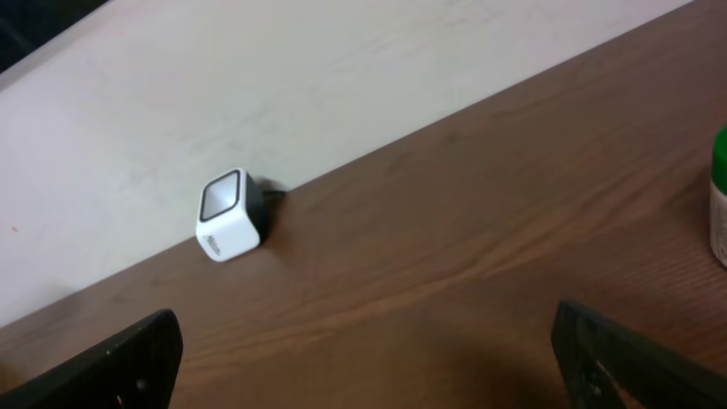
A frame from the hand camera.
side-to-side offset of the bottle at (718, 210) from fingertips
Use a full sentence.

The lateral shift required before the jaws line up with the bottle at (718, 210) is 7.9 inches to the right.

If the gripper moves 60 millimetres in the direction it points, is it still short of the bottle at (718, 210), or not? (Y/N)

Y

